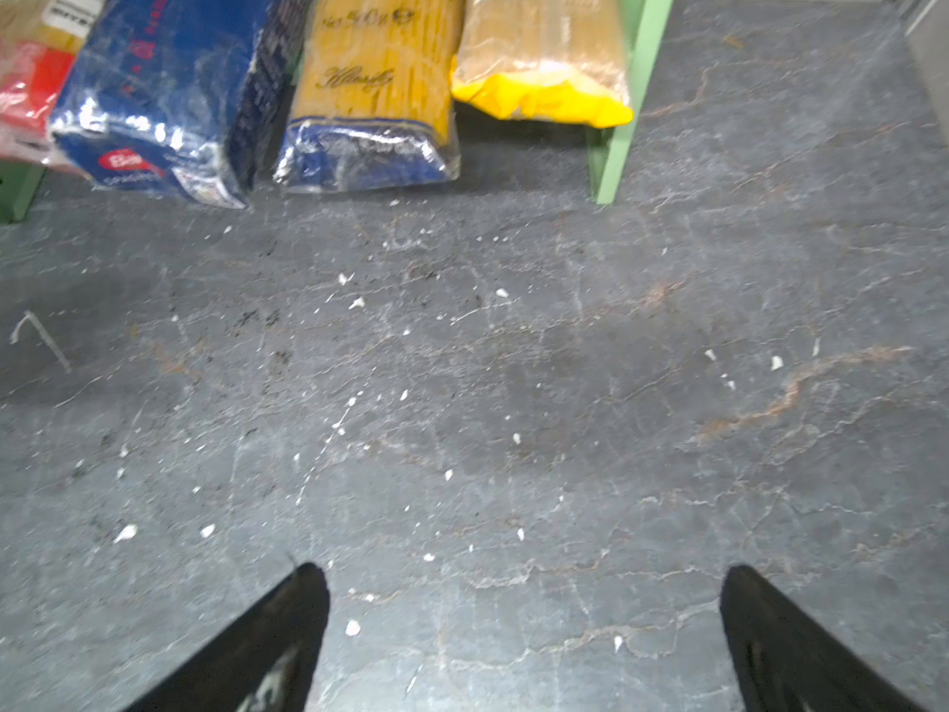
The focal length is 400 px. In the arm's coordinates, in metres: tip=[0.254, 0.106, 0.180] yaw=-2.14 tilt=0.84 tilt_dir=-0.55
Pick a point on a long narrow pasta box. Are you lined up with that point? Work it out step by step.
Long narrow pasta box: at (168, 101)
Going straight down, the gripper lands at: (527, 543)
Error right in the image ~ -0.141 m
Error up in the image ~ 0.159 m
Image right, in the arm's axes = (cos(yaw), sin(yaw)) = (cos(-2.14), sin(-2.14)) = (-0.539, -0.842)
Image up, in the arm's axes = (-sin(yaw), cos(yaw)) = (0.842, -0.539)
Move = error right * image right + error up * image up = -0.141 * (-0.539, -0.842) + 0.159 * (0.842, -0.539) = (0.210, 0.033) m
Goal = tip + move = (0.254, 0.106) + (0.210, 0.033) = (0.464, 0.139) m
Length of the move = sqrt(0.210**2 + 0.033**2) = 0.213 m
Lined up (within 0.02 m)? 0.213 >= 0.02, so no
